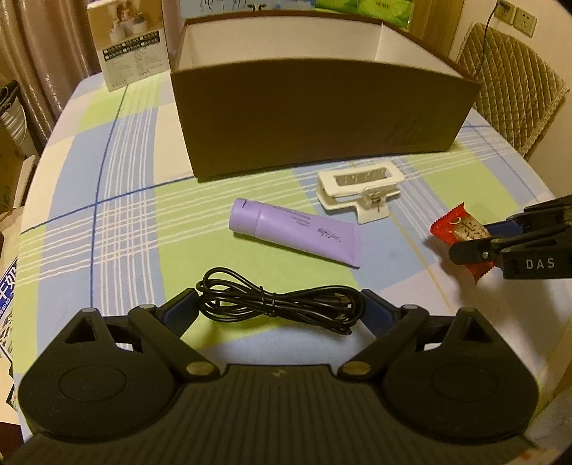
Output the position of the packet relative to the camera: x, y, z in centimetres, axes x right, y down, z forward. (15.2, 0.4, 18.6)
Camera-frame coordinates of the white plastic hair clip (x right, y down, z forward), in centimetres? (7.1, -3.6, 22.8)
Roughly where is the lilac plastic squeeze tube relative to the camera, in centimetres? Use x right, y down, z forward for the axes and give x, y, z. (1.3, 0.3, 20.8)
